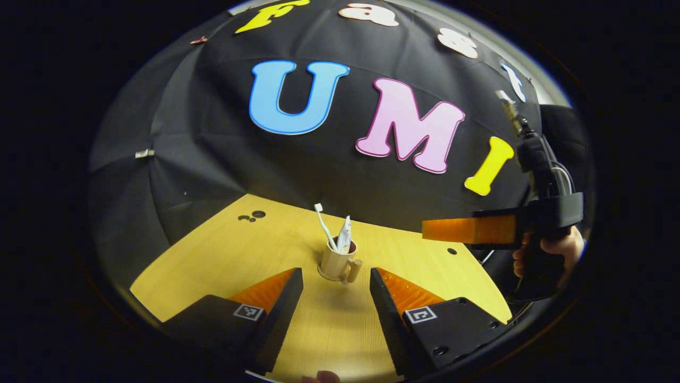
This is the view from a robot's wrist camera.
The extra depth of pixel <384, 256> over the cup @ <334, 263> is 166 mm.
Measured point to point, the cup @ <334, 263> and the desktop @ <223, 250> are 314 mm apart.
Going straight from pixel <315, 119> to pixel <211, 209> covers 653 mm.
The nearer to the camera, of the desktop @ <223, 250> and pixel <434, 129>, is the desktop @ <223, 250>.
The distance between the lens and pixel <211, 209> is 642 mm.
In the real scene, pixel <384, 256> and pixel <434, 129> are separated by 534 mm, point to point.
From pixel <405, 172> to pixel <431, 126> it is 214 mm.
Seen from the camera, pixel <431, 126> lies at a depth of 481 mm.
